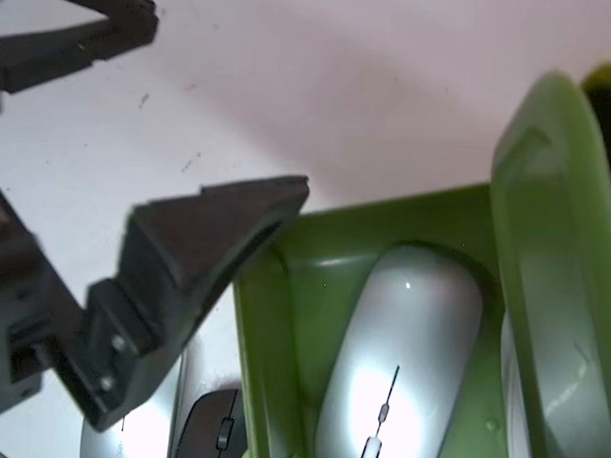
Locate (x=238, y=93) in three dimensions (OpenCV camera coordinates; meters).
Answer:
(-0.044, -0.088, 0.342)

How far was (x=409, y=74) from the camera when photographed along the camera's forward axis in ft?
1.062

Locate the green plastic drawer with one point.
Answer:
(272, 404)

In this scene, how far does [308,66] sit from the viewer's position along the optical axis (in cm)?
33.7

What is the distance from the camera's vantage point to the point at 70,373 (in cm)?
13.6

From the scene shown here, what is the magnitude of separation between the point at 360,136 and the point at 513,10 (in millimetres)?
138

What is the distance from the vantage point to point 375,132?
32.2 centimetres

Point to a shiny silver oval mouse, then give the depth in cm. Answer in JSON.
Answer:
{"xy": [397, 376], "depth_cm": 21.1}

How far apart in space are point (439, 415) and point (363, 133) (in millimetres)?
183

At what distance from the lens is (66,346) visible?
132 mm

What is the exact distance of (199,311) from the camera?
0.407 feet

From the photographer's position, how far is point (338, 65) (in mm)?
333

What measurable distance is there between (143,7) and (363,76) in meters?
0.165

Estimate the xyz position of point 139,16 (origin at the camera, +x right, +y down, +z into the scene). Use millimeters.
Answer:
(-65, -79, 203)

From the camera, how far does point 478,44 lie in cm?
31.9
